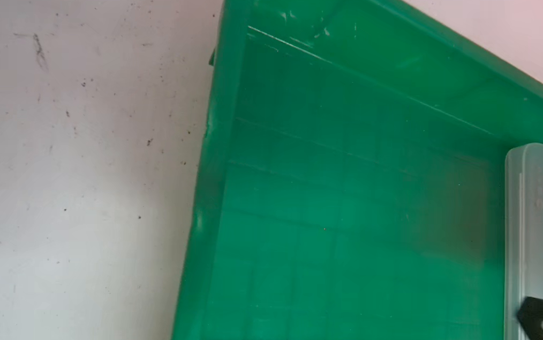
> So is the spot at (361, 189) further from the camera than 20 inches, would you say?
Nope
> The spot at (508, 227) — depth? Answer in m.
0.295 metres
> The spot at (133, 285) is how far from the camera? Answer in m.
0.191 metres
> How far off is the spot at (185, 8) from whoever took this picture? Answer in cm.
23.1 centimetres
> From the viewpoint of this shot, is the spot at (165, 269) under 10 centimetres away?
Nope
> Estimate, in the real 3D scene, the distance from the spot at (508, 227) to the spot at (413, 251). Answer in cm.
11.0 centimetres
